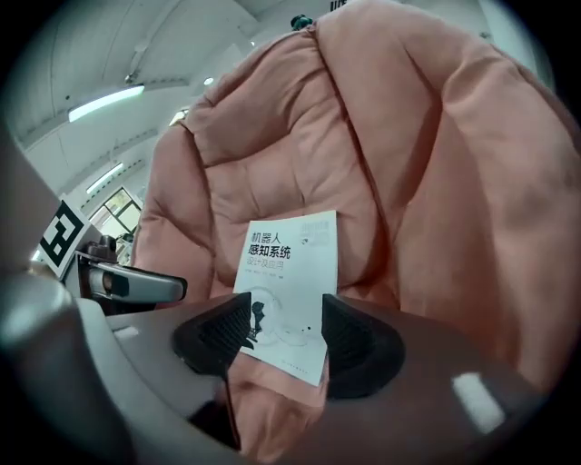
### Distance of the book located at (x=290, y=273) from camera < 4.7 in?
Nope

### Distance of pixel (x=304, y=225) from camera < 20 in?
Yep

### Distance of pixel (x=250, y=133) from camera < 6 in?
Nope

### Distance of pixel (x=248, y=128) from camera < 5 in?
Nope

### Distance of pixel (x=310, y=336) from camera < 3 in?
Nope

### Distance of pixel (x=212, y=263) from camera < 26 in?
Yep

